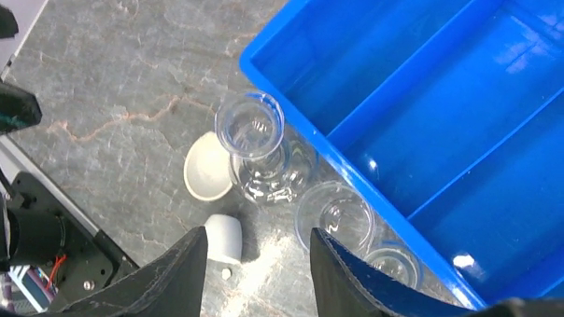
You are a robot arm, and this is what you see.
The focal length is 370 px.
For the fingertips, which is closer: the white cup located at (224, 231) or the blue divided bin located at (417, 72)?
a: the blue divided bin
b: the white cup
b
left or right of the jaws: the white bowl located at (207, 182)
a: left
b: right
a
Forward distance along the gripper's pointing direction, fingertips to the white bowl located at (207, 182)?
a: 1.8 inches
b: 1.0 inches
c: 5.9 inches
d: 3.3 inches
c
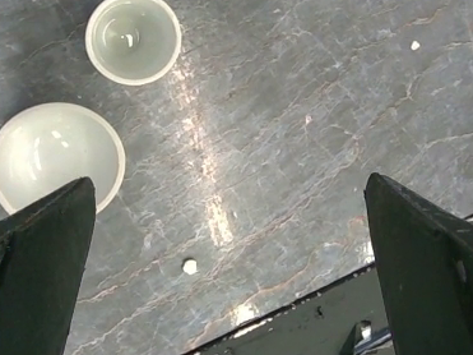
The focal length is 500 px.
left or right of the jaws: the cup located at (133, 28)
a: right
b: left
b
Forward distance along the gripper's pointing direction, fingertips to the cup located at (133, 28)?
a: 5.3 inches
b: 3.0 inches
a
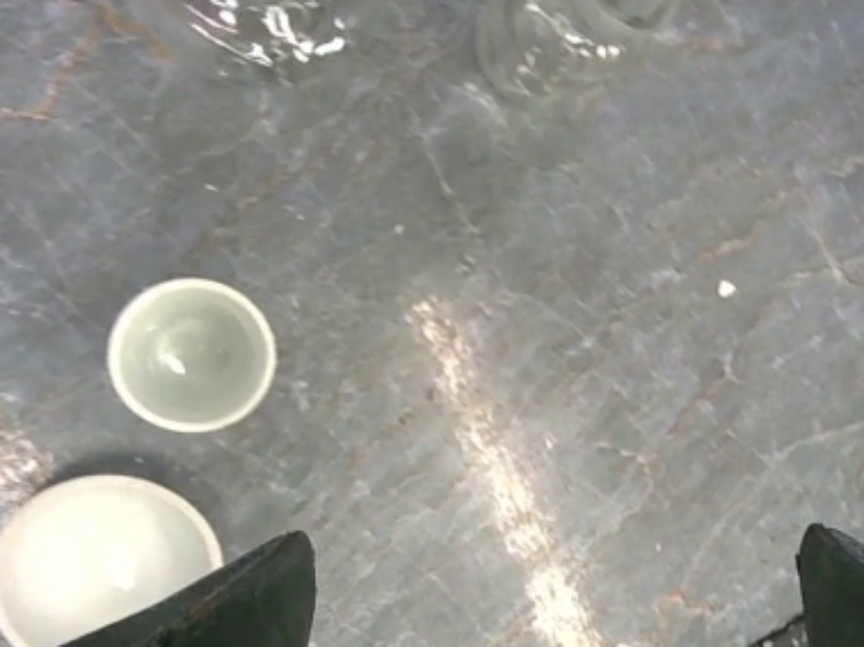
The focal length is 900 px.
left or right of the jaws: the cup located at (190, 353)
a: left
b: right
a
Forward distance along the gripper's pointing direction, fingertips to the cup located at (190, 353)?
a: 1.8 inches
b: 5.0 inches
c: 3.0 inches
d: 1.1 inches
b
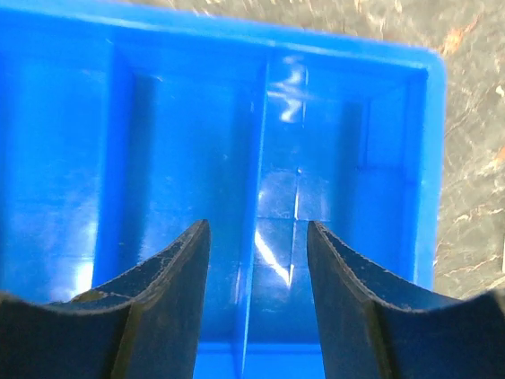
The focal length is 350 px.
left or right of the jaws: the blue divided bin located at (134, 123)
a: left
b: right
a
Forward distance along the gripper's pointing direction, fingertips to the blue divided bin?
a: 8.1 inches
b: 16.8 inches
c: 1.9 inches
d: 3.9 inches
d
